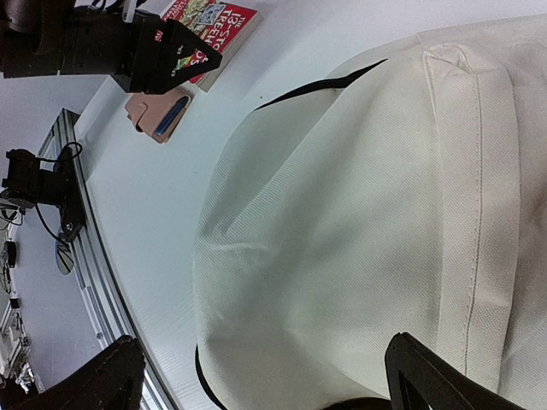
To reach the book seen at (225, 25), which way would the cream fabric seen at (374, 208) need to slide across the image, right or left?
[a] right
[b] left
[b]
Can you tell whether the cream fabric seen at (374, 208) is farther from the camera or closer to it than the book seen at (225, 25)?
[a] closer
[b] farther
[a]
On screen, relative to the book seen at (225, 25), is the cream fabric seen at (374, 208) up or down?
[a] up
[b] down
[b]
